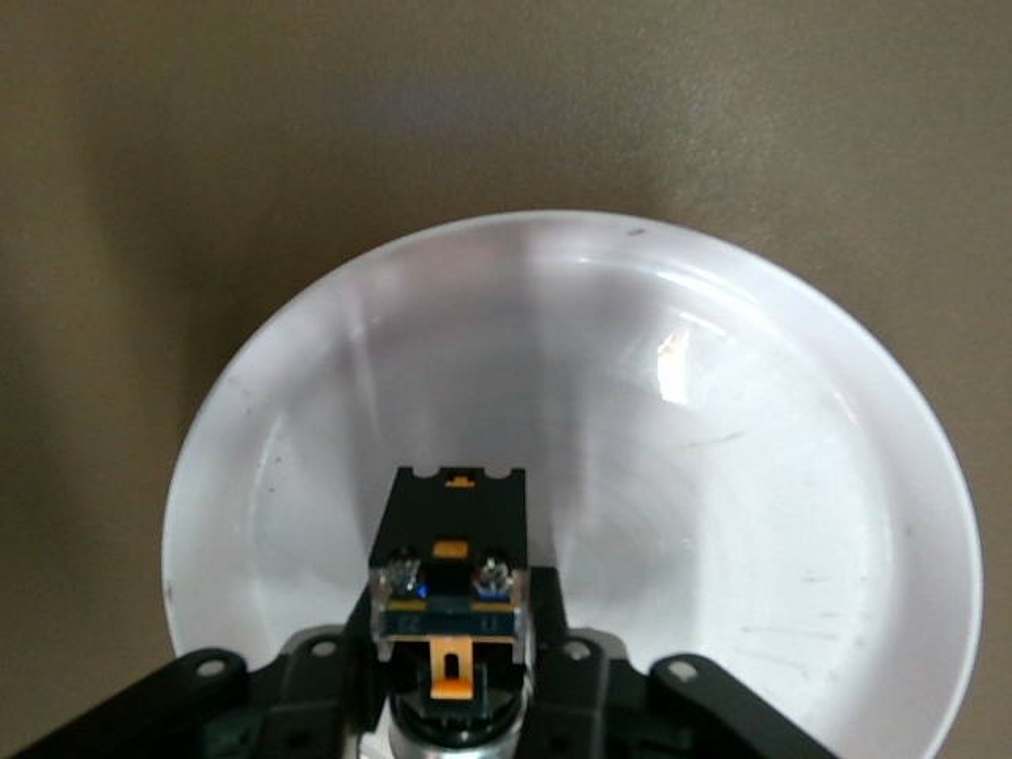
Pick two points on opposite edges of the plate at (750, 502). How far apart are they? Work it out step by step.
Actual span ≈ 16.6 cm
Edges: (203, 405), (974, 523)
Apparent span = √((974 - 203)² + (523 - 405)²) = 780 px
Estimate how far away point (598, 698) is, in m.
0.102
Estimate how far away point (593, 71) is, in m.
0.128
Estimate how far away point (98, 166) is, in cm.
14.1
